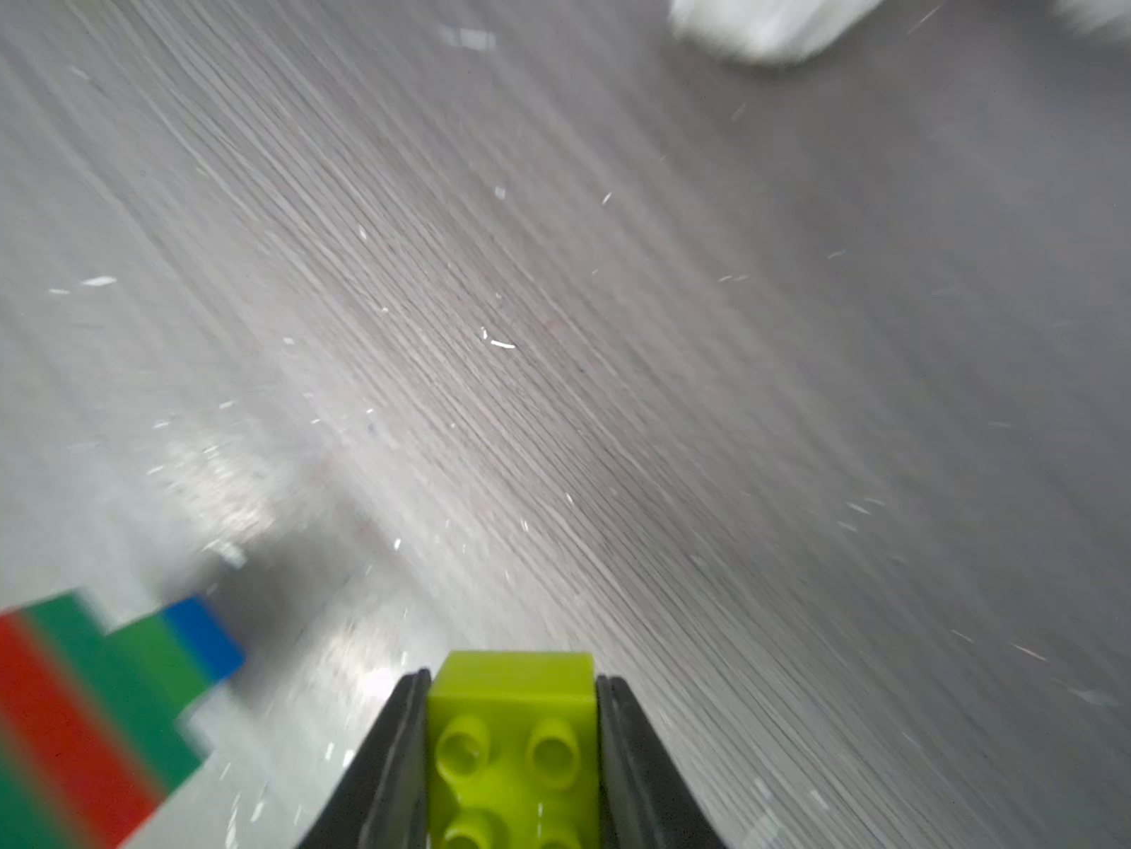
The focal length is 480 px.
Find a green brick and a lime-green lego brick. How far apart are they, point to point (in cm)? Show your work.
Green brick: at (116, 688), depth ≈ 13.5 cm
Lime-green lego brick: at (512, 744), depth ≈ 8.4 cm
Offset in the image plane ≈ 11.5 cm
Depth offset = 13.5 - 8.4 = 5.1 cm
Distance = √(offset in the image plane² + depth offset²) = √(11.5² + 5.1²) = 12.6 cm
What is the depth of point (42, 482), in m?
0.19
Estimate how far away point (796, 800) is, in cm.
17.7
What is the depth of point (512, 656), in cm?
10.1
